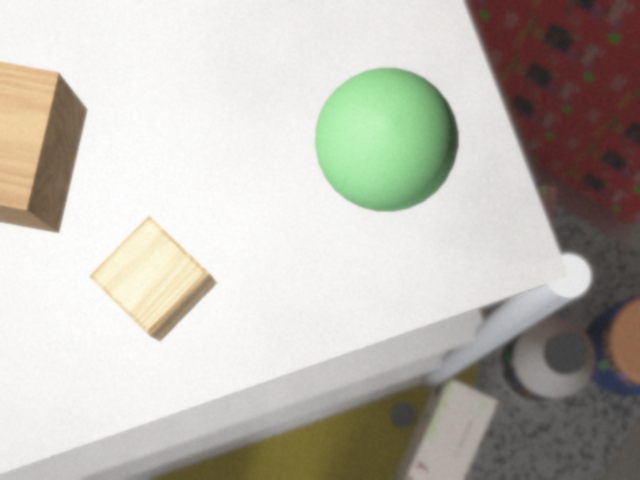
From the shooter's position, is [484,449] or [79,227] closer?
[79,227]

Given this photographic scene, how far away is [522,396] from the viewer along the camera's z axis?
3.290 ft

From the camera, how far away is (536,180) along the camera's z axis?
6.625 ft

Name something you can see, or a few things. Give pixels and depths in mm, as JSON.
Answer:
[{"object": "cube", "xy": [153, 279], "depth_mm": 360}]

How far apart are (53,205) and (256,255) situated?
0.064m

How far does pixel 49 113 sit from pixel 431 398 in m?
0.684

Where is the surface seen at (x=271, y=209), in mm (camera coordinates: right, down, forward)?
(-15, -10, 389)

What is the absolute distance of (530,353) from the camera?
910 millimetres

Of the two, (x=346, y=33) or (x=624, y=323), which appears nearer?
(x=346, y=33)

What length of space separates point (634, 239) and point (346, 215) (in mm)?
1687

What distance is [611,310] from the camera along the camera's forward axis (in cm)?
96.0

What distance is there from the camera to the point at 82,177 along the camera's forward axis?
0.392 metres

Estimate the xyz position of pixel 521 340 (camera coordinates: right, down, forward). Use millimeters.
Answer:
(150, 75, 926)

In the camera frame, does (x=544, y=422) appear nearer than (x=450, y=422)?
No

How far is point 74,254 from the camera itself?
0.388m

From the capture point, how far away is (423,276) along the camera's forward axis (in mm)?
384

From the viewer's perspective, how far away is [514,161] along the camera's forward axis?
1.278ft

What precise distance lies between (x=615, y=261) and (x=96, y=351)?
73.8 centimetres
